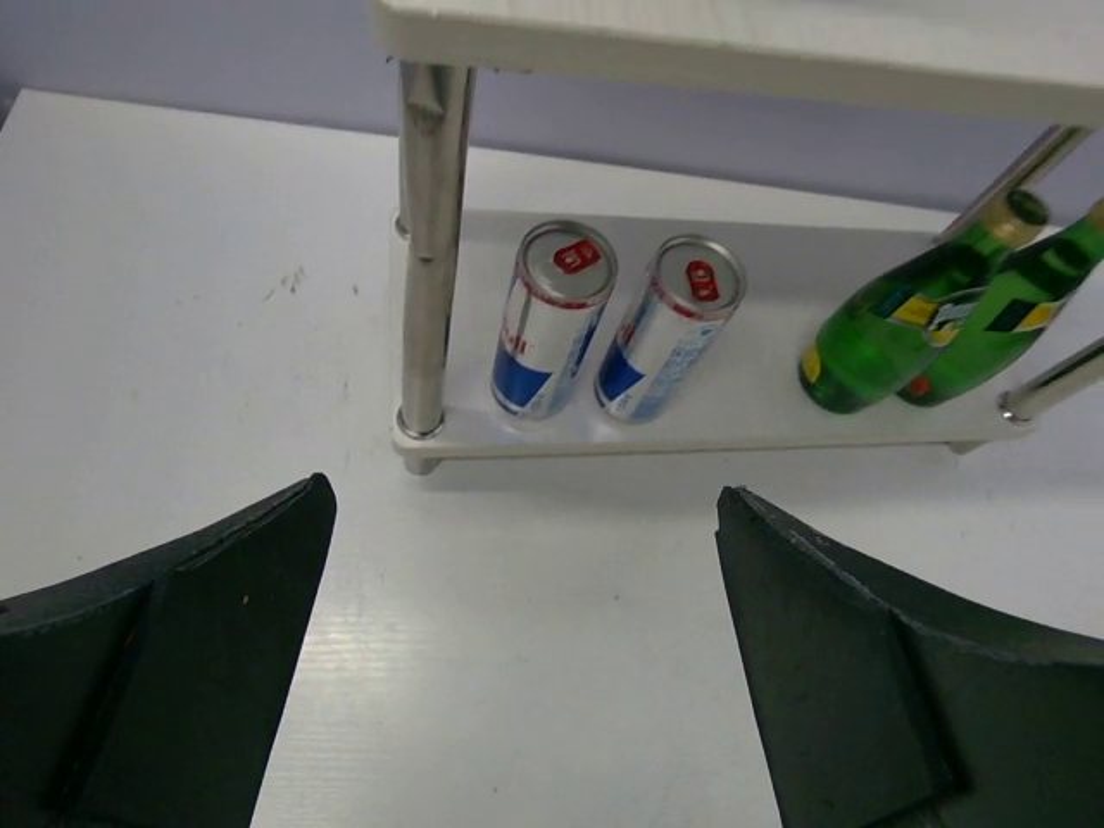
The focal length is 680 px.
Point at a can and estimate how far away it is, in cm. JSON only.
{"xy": [564, 266], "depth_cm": 33.4}
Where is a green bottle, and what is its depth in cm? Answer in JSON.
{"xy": [890, 328], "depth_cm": 40.9}
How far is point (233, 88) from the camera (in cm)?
57.2
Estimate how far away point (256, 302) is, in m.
0.512
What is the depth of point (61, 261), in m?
0.498
